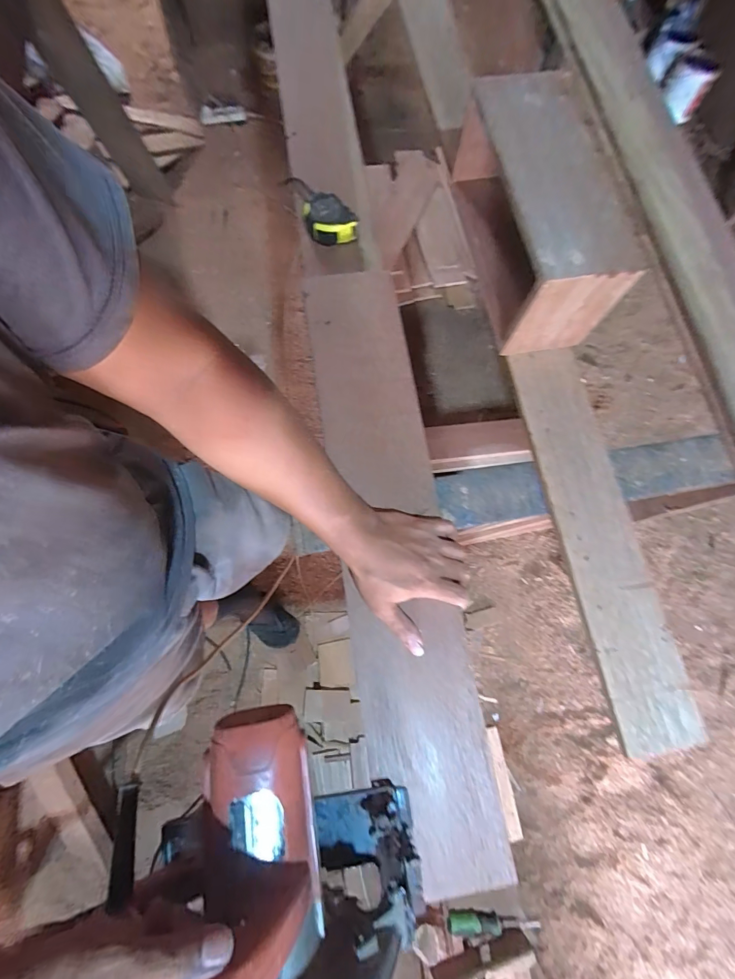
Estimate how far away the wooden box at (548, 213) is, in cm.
54.4
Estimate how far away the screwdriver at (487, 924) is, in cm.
78.8
